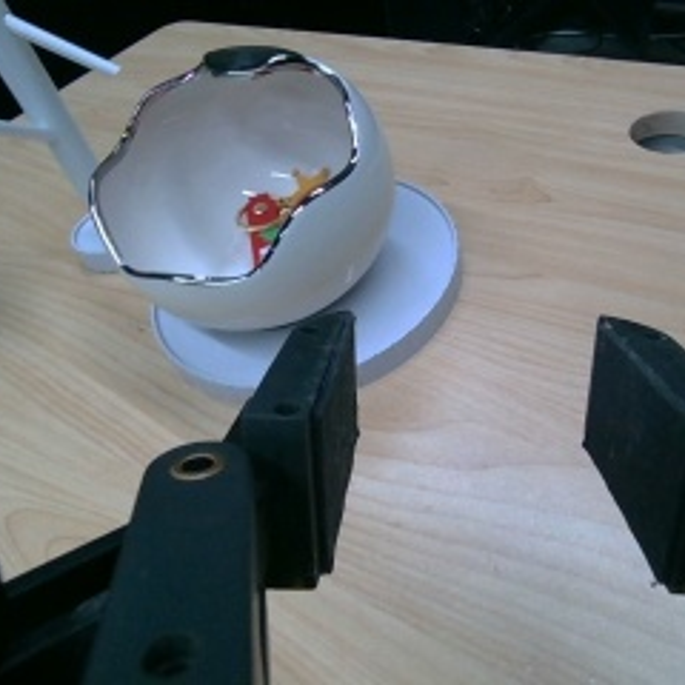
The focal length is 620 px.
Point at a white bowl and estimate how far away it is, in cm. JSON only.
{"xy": [241, 186], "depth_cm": 34.4}
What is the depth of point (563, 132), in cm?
40.6
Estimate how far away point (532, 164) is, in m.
0.388
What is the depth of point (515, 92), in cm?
45.2
